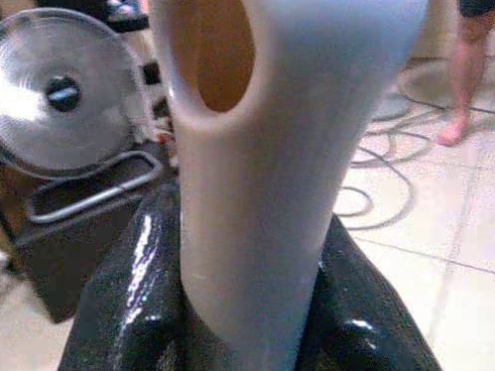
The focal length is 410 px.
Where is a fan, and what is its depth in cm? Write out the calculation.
Pixel: (56, 104)
Edge pixels: (20, 13), (101, 200)
Size in the image = √((101 - 20)² + (200 - 13)²) = 204 px
Actual size ≈ 49.1 cm
Depth = focal length × actual size / size in the image = 410 × 49.1 / 204 = 98.7 cm
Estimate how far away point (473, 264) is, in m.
1.012
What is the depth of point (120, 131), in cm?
106.1
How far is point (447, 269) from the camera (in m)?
1.015
